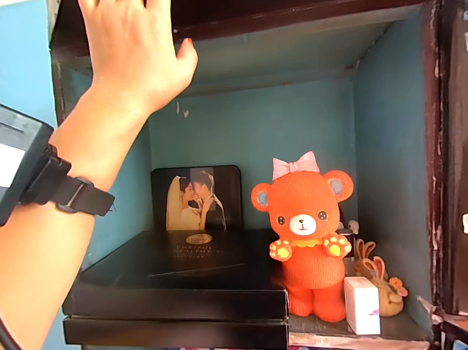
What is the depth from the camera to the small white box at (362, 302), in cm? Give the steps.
Edge pixels: (360, 276), (364, 335)
Real size across the view ≈ 8.7 cm
Size in the image = √((364 - 360)² + (335 - 276)²) = 59 px
Focal length ≈ 220 px
Depth = focal length × real size / size in the image = 220 × 8.7 / 59 = 32.4 cm
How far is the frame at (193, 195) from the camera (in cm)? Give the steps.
Edge pixels: (152, 197), (241, 197)
Real size across the view ≈ 23.5 cm
Size in the image = 241 - 152 = 89 px
Depth = focal length × real size / size in the image = 220 × 23.5 / 89 = 58.1 cm
